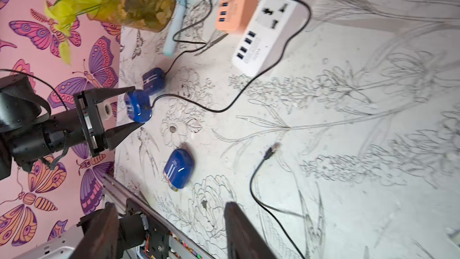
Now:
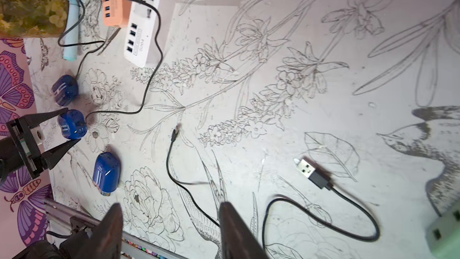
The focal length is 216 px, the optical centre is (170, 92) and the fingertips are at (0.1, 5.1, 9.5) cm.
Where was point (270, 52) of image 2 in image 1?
[435, 92]
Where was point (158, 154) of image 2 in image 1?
[242, 168]
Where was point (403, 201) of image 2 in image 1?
out of view
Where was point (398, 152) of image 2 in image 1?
out of view
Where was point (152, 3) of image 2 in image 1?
[281, 14]
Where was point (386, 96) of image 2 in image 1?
out of view
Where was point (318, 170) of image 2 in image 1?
out of view
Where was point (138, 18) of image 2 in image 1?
[259, 27]
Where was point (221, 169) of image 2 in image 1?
[324, 206]
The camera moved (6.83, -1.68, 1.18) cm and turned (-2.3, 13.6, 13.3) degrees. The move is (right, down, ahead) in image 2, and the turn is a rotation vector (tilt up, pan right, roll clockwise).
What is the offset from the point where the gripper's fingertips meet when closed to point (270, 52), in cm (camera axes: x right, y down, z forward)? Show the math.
In image 1: (435, 92)
Lens distortion: small
Without the rotation = (435, 92) rotated by (2.3, -13.6, -13.3) degrees = (329, 41)
Parallax in x = 329 - 270 = 59 px
Pixels from centre = 329 - 170 = 159 px
Depth = (focal length * move right - pixels from centre * move ahead) / parallax = (216 * 6.83 - 159 * 1.18) / 59 = (1475.28 - 187.62) / 59 = 1287.66 / 59 = 21.8 cm
Right of the camera ~ 10.2 cm
Down from the camera ~ -3.8 cm
Offset = (right, down, depth) - fingertips = (10.2, -3.8, 21.8) - (0.1, 5.1, 9.5) = (10.1, -8.9, 12.3) cm
Would closing now pinch that exact spot? no
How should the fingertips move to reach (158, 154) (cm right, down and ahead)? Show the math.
In image 1: (242, 168)
Lens distortion: small
Without the rotation = (242, 168) rotated by (2.3, -13.6, -13.3) degrees = (201, 143)
Parallax in x = 201 - 158 = 43 px
Pixels from centre = 201 - 170 = 31 px
Depth = (focal length * move right - pixels from centre * move ahead) / parallax = (216 * 6.83 - 31 * 1.18) / 43 = (1475.28 - 36.58) / 43 = 1438.7 / 43 = 33.5 cm
Right of the camera ~ -1.8 cm
Down from the camera ~ 8.9 cm
Offset = (right, down, depth) - fingertips = (-1.8, 8.9, 33.5) - (0.1, 5.1, 9.5) = (-1.9, 3.8, 24.0) cm
Would closing now pinch that exact spot? no
